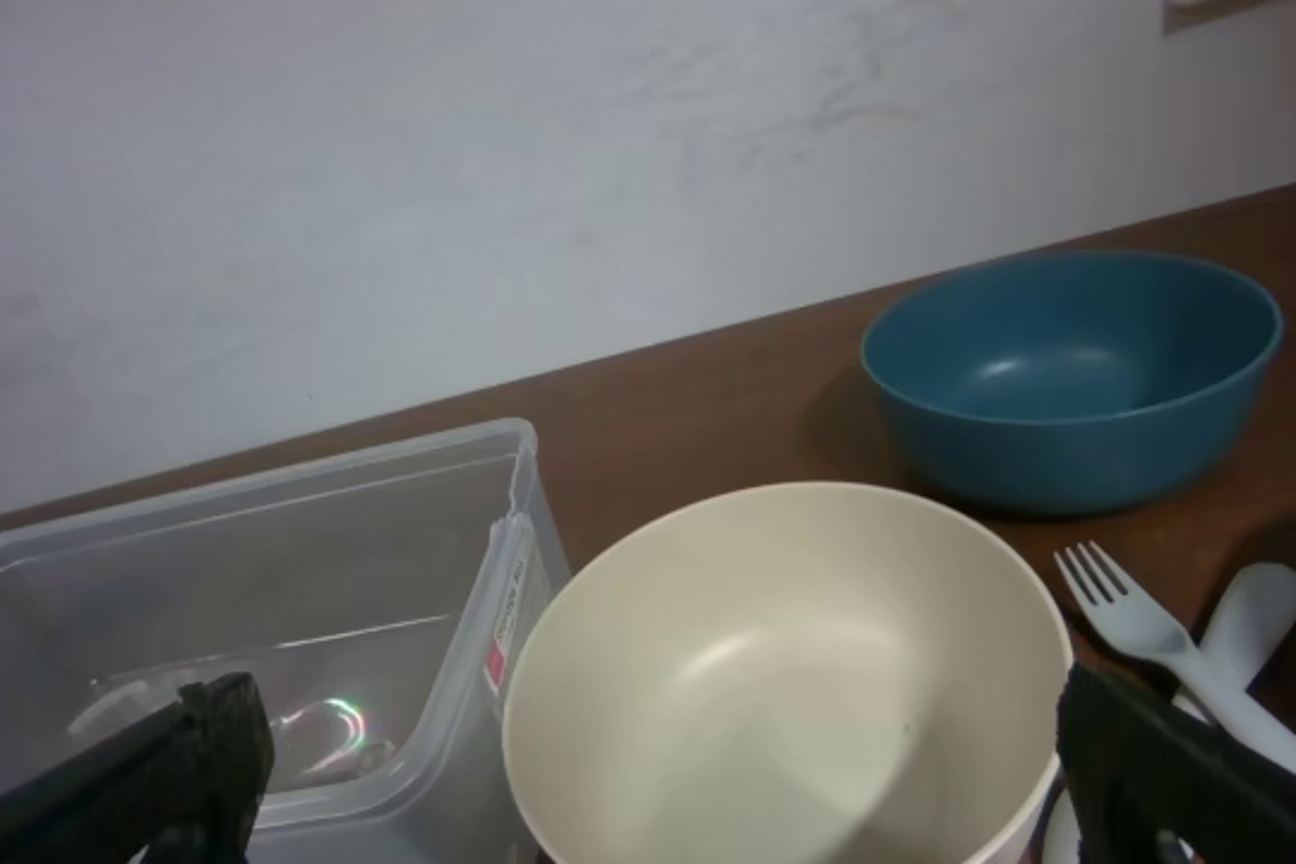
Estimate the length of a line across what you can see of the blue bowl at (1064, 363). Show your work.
Actual size ≈ 16.1 cm
Edge pixels: (879, 384), (1258, 384)
Size in pixels = 1258 - 879 = 379 px
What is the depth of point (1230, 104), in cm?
55.7
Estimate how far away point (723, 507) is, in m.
0.32
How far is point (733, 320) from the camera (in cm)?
64.8
